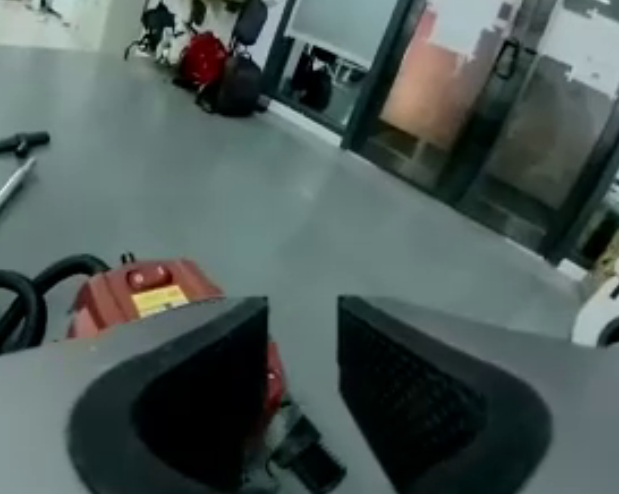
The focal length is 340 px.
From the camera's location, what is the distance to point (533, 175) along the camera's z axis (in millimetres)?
2030

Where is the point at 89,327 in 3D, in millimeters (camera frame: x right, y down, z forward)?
(-262, 113, 394)

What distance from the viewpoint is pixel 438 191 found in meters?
2.399

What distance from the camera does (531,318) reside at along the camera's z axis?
1.530 metres

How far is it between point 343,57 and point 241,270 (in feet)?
6.620

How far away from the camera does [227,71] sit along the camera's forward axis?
2.130 meters

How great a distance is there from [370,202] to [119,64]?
2.410 meters

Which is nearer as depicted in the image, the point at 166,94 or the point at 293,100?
the point at 166,94

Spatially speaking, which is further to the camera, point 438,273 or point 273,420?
point 438,273

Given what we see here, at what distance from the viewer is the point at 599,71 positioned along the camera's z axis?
156.2 cm

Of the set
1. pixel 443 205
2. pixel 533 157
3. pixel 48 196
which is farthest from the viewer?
pixel 443 205

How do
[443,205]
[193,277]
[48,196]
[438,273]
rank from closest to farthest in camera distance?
[193,277], [48,196], [438,273], [443,205]

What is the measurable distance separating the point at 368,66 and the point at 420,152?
775 millimetres

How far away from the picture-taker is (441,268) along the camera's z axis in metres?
1.659

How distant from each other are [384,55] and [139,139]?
1755 millimetres

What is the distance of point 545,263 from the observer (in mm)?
2108

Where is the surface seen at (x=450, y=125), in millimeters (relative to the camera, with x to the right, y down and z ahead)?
(996, -798, 2179)

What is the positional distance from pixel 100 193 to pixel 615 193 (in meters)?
2.809

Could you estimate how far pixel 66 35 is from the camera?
321.0cm

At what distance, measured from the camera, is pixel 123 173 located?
1.335 meters

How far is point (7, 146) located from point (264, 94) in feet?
7.111

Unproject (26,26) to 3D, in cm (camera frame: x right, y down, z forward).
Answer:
(-375.2, -251.2, 298.5)
